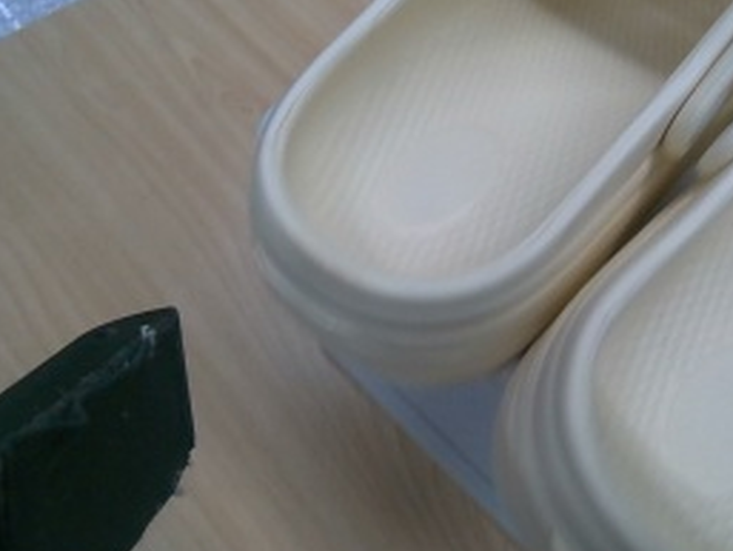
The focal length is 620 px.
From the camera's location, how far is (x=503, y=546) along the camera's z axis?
0.307 m

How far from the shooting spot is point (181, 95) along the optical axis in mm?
442

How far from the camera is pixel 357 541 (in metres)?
0.313

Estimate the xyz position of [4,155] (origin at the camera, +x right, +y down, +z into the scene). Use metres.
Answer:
(-0.230, -0.077, 0.428)

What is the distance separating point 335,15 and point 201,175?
0.161 m

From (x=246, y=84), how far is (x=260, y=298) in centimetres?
16.3

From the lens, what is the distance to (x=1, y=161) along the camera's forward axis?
42.6 centimetres

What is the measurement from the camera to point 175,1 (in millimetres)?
480

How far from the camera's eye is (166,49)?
46.0 centimetres

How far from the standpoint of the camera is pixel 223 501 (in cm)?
32.6

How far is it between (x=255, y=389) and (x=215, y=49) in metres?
0.252

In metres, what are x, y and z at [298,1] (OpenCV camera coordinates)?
(-0.049, -0.204, 0.475)

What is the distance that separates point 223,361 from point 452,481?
14.3 centimetres

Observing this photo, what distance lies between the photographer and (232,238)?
0.393 m

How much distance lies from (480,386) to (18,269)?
0.920 ft

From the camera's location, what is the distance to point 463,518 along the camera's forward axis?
1.031ft

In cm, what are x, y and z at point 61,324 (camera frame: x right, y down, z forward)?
(-17.3, 2.8, 37.5)

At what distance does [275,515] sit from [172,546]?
52mm

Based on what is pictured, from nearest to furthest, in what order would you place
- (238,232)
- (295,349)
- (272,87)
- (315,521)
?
(315,521) → (295,349) → (238,232) → (272,87)

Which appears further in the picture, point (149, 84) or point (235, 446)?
point (149, 84)

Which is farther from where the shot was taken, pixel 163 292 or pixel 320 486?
pixel 163 292

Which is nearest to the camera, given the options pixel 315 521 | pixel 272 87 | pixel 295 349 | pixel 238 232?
pixel 315 521

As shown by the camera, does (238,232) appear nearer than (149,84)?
Yes
